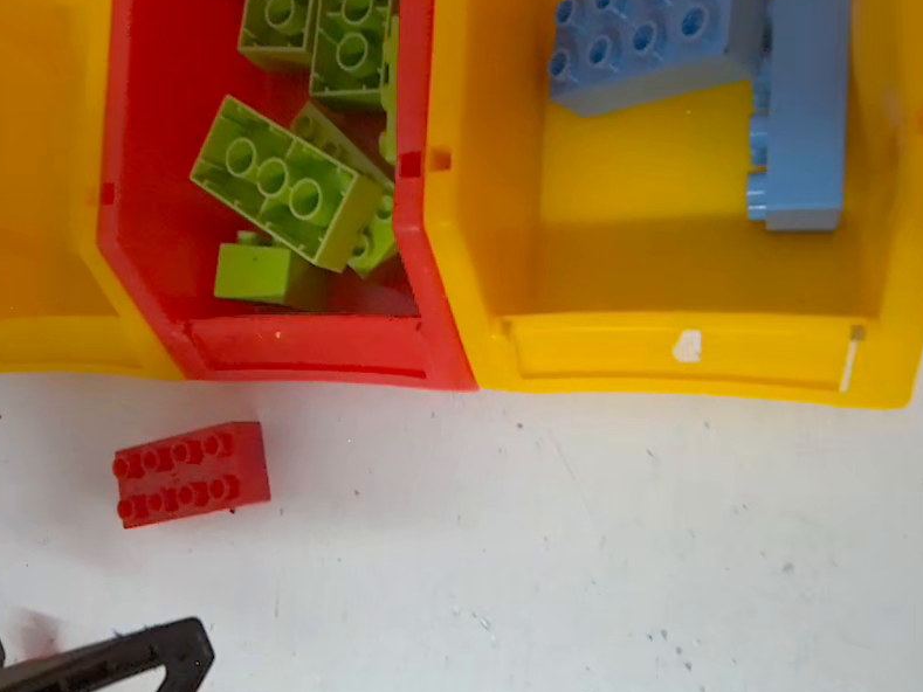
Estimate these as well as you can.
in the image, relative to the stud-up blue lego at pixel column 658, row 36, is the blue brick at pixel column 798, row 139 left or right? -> right
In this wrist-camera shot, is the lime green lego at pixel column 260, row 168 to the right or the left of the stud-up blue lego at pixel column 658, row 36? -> left
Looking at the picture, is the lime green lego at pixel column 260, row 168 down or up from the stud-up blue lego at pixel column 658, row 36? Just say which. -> down
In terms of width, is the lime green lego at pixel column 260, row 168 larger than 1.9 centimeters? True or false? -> true
